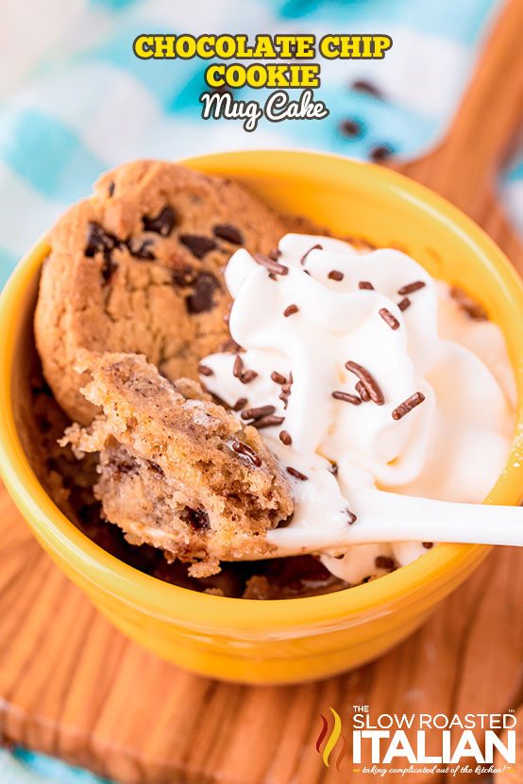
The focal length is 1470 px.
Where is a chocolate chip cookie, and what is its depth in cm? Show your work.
Location: (144, 272)
Endpoints: (44, 372), (235, 183)
Size in pixels = sqrt((235 - 44)^2 + (372 - 183)^2) = 269 px
True size ≈ 5.2 cm
Depth = focal length * true size / size in pixels = 1470 * 5.2 / 269 = 28.4 cm
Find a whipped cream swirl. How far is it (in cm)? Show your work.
Location: (349, 361)
Endpoints: (244, 251), (451, 500)
Size in pixels = sqrt((451 - 244)^2 + (500 - 251)^2) = 324 px
True size ≈ 6.0 cm
Depth = focal length * true size / size in pixels = 1470 * 6.0 / 324 = 27.2 cm
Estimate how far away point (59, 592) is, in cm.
30.4
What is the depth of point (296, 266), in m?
0.281
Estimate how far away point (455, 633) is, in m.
0.300
